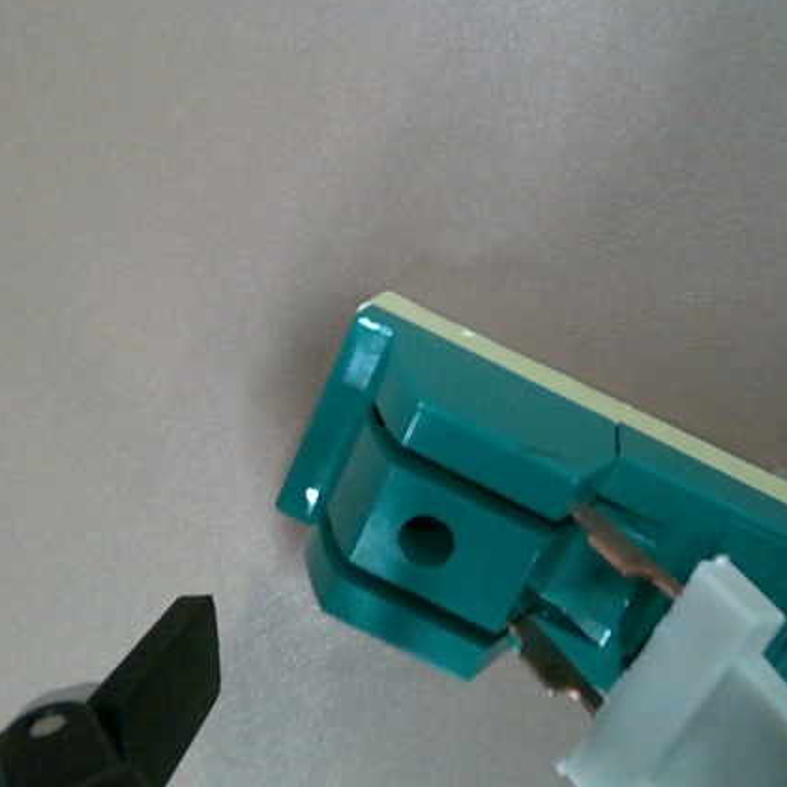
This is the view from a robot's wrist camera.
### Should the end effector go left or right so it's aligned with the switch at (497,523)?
Right, judging by the image.

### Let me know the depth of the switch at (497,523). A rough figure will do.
The switch at (497,523) sits about 11 centimetres away.

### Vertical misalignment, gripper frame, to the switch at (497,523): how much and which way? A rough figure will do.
Shift 4 centimetres up to line up.

